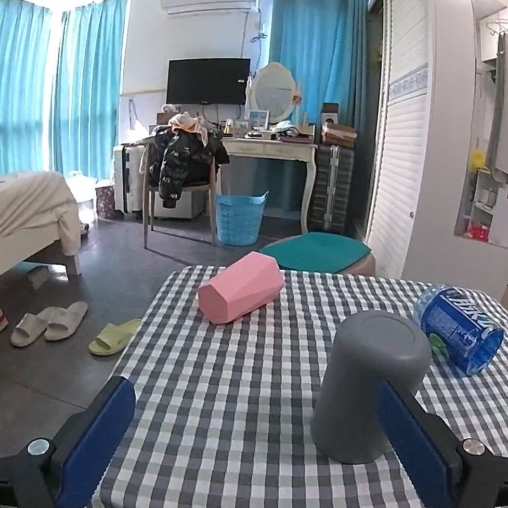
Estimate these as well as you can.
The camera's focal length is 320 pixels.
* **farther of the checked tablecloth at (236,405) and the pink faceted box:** pink faceted box
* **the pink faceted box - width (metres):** 0.060
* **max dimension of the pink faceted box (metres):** 0.109
